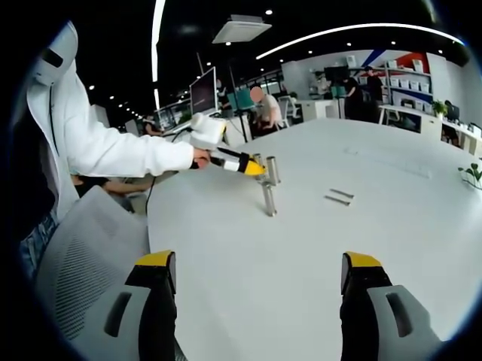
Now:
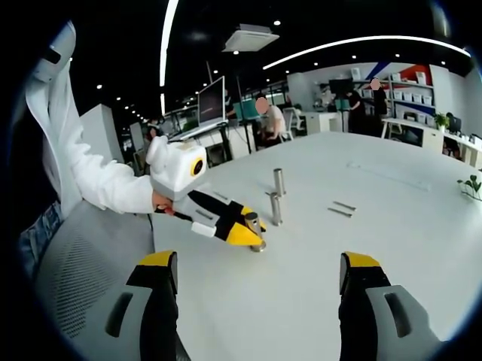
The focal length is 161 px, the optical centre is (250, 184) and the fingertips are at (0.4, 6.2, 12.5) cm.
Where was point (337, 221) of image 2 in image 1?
[334, 209]
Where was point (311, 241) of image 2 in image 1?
[307, 231]
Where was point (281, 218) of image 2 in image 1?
[275, 208]
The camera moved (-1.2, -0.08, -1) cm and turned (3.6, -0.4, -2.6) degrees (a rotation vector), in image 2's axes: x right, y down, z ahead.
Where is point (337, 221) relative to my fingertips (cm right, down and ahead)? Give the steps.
Match in image 1: (334, 209)
Lens distortion: too large to triangulate
Depth by eye ~ 25.2 cm
Right of the camera ~ 15.6 cm
Down from the camera ~ 6.7 cm
Offset = (right, down, depth) - fingertips = (15.6, 6.7, 25.2) - (0.4, 6.2, 12.5) = (15.2, 0.5, 12.7) cm
Between the fingers? no
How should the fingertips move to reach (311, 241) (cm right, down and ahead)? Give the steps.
Match in image 1: (307, 231)
Lens distortion: small
Corrected for the turn = (307, 231) rotated by (-3.6, 0.4, 2.6) degrees = (307, 245)
Parallax in x = 307 - 311 = -4 px, too small to triangulate
Depth by eye ~ 22.8 cm
Right of the camera ~ 9.6 cm
Down from the camera ~ 8.9 cm
Offset = (right, down, depth) - fingertips = (9.6, 8.9, 22.8) - (0.4, 6.2, 12.5) = (9.2, 2.7, 10.3) cm
Between the fingers? no
